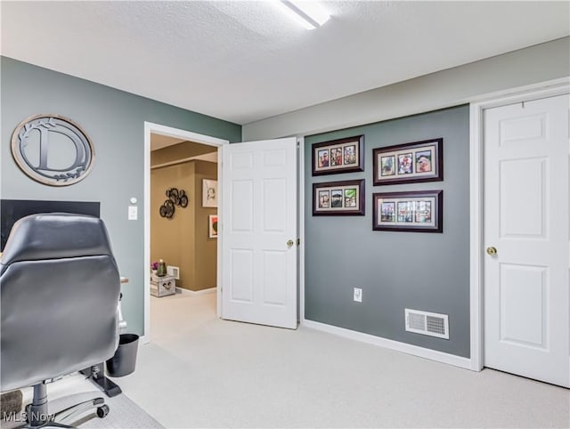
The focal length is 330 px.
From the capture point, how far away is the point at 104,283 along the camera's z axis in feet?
5.38

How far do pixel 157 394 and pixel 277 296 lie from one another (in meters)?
1.62

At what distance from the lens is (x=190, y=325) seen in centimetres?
366

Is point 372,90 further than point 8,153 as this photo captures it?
Yes

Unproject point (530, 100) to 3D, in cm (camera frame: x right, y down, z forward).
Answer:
(177, -83, 239)

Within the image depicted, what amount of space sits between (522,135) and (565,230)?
0.73 metres

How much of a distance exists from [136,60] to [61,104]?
76 centimetres

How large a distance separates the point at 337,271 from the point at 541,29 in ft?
7.98

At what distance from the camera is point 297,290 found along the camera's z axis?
371cm

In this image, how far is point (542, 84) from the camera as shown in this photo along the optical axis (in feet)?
7.38

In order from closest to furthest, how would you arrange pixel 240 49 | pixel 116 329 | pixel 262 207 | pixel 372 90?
pixel 116 329
pixel 240 49
pixel 372 90
pixel 262 207

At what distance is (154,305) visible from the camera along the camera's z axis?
14.9ft

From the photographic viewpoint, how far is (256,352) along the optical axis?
2.92 meters

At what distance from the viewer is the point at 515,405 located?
2.09 m

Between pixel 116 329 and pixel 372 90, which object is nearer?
pixel 116 329

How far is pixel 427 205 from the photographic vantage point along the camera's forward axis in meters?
2.81

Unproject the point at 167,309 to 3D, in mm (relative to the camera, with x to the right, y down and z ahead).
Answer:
(-1538, 1246, 4352)

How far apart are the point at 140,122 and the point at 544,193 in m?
3.38

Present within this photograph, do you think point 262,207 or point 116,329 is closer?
point 116,329

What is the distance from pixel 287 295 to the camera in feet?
11.6

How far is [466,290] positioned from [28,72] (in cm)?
374

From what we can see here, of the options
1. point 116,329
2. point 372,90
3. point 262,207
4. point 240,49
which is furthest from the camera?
point 262,207

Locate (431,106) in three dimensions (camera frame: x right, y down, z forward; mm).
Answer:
(1199, -885, 2711)
